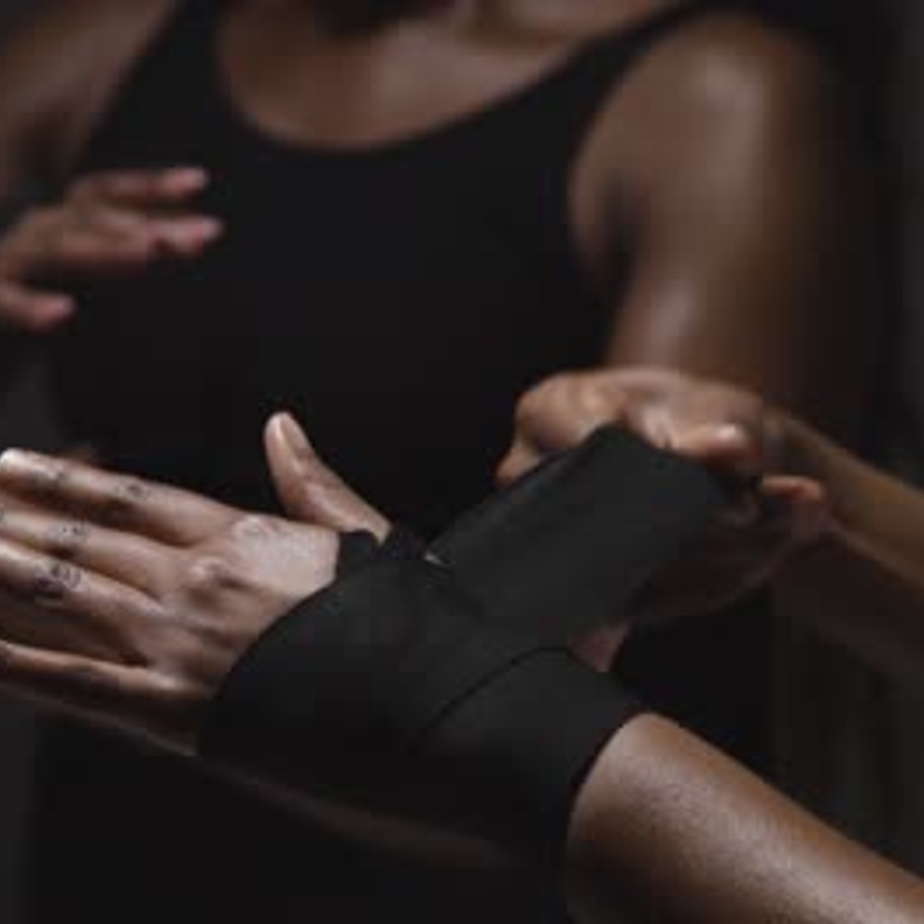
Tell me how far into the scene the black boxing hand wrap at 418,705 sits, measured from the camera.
The black boxing hand wrap at 418,705 appears at a camera distance of 4.2 ft.
